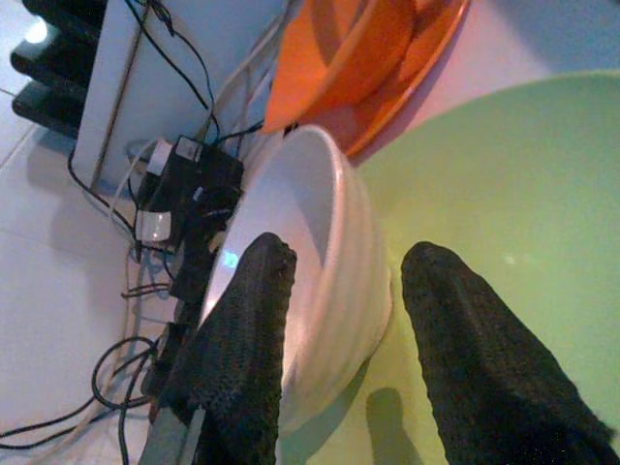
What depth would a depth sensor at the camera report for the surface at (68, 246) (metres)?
~0.625 meters

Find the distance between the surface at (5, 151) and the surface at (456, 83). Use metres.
~0.738 meters

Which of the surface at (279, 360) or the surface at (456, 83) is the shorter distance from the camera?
the surface at (279, 360)

